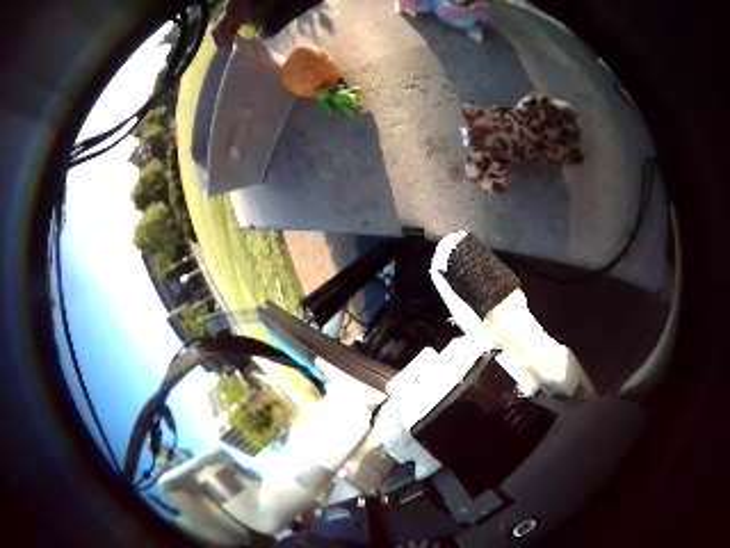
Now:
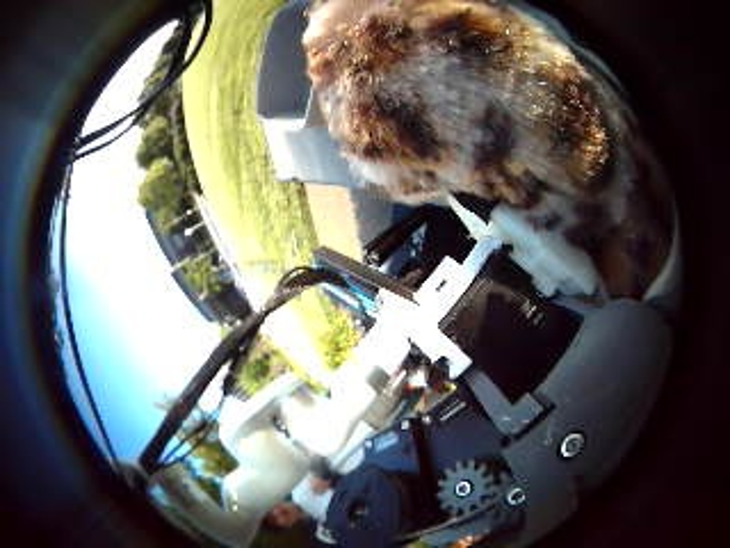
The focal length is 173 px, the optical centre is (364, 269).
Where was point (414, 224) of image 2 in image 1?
[378, 261]
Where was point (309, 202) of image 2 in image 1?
[288, 248]
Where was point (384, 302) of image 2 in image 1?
[328, 372]
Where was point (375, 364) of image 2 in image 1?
[314, 453]
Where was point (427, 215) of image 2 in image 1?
[393, 250]
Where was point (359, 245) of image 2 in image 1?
hidden
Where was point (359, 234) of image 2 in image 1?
hidden
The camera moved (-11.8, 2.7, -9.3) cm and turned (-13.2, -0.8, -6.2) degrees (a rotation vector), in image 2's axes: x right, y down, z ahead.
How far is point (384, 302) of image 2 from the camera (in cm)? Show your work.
Same point in image 1: (328, 372)
Lens distortion: too large to triangulate
Depth by eye ≈ 39.1 cm
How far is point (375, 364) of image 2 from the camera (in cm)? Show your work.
Same point in image 1: (314, 453)
Lens distortion: too large to triangulate
Depth by eye ≈ 31.7 cm
